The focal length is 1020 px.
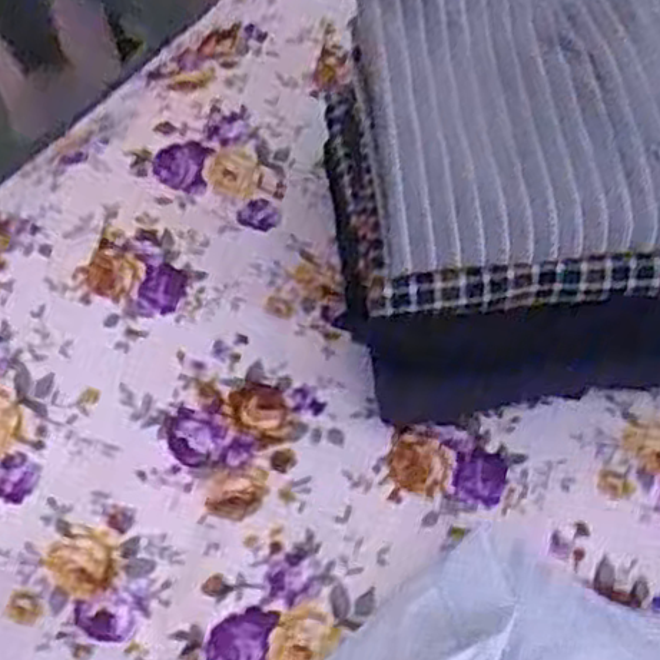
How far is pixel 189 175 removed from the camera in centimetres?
61.4

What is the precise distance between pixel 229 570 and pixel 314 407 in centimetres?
9.3

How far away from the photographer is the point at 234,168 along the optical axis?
0.617 m

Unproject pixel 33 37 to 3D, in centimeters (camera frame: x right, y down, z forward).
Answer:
(-40.4, -39.8, 148.6)

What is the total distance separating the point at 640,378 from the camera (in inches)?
19.44

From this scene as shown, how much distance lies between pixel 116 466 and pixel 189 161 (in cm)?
20.0

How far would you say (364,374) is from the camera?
516 millimetres

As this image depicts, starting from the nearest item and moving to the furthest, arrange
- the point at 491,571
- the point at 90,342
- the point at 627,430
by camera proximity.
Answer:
1. the point at 491,571
2. the point at 627,430
3. the point at 90,342

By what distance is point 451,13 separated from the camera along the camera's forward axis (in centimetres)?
49.2

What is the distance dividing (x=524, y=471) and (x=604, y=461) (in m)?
0.039

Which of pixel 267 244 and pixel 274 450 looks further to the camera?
pixel 267 244

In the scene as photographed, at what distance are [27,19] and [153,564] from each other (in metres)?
1.165

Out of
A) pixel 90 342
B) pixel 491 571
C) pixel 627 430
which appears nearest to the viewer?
pixel 491 571

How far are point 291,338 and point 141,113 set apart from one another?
0.201m

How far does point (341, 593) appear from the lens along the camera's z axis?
450 millimetres

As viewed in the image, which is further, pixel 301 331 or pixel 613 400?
pixel 301 331

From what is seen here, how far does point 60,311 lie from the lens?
55.9cm

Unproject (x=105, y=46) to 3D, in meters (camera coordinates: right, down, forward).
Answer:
(-0.300, -0.380, 1.448)

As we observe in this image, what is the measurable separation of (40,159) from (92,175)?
5.0cm

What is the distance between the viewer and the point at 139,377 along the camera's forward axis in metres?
0.534

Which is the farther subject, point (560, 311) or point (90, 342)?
point (90, 342)

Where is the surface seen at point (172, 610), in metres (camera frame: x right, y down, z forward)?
(-0.072, 0.129, 0.465)

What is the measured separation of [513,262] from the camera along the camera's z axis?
0.440 metres
